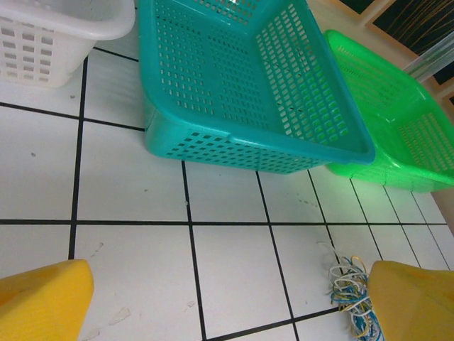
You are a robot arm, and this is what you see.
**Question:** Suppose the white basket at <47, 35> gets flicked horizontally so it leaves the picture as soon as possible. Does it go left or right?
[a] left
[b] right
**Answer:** a

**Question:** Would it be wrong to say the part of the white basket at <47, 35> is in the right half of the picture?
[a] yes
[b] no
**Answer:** a

